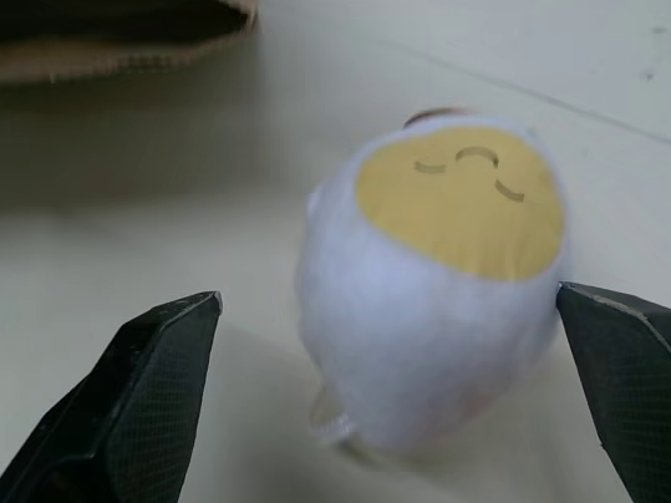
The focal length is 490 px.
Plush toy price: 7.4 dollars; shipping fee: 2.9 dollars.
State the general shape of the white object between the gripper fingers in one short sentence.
It is rounded, roughly like an egg.
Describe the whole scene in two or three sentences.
A soft-looking white object with a yellow patch and simple curved face lines sits between two dark gripper fingers. It is above a pale, whitish surface. Part of what looks like a brown cardboard edge shows at the top left.
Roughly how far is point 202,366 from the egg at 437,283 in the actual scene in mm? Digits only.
45
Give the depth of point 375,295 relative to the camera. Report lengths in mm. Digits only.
87
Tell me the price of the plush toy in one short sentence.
The plush toy costs 7.4 dollars.
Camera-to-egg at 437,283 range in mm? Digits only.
86
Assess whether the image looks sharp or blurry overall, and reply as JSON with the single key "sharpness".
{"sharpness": "blurry"}
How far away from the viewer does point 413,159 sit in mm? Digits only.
109
